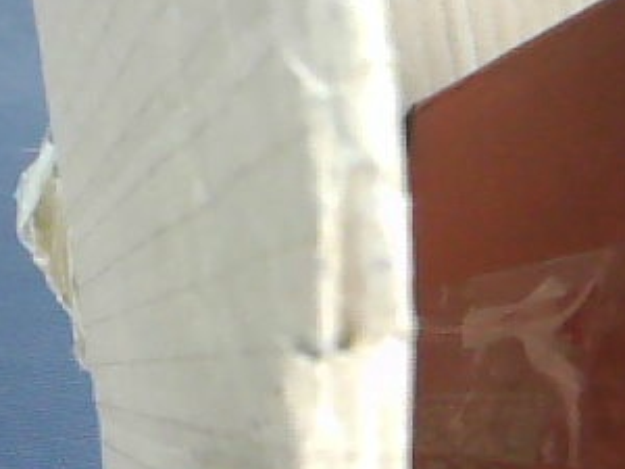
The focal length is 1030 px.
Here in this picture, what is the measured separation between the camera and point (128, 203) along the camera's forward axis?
0.473ft

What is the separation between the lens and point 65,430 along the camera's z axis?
46.9cm

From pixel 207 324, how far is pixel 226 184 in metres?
0.017

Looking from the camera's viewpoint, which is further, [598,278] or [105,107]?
[598,278]

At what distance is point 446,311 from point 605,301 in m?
0.069

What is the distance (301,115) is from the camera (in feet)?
0.274

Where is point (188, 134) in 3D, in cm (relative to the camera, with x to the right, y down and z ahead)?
(-1.3, -1.1, 11.1)

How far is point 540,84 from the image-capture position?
228mm

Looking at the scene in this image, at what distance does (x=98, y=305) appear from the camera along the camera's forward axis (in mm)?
173

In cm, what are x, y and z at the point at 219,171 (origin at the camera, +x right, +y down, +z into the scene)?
(-0.9, -0.6, 10.2)

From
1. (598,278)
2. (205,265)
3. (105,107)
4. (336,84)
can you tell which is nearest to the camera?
(336,84)

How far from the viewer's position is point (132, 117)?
136 millimetres

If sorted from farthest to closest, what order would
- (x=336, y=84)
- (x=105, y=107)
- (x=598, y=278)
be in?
(x=598, y=278) > (x=105, y=107) > (x=336, y=84)

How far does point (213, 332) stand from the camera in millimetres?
109

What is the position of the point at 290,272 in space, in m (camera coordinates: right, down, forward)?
(-0.002, 0.003, 0.087)

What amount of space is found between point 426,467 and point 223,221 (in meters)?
0.167

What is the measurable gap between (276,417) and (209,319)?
2.5 cm

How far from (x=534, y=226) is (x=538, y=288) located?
0.016 m

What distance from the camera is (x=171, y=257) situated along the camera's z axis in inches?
4.88

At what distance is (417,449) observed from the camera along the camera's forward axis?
25.7 cm

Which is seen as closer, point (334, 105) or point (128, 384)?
point (334, 105)

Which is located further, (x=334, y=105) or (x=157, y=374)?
(x=157, y=374)

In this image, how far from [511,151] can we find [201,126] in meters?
0.142
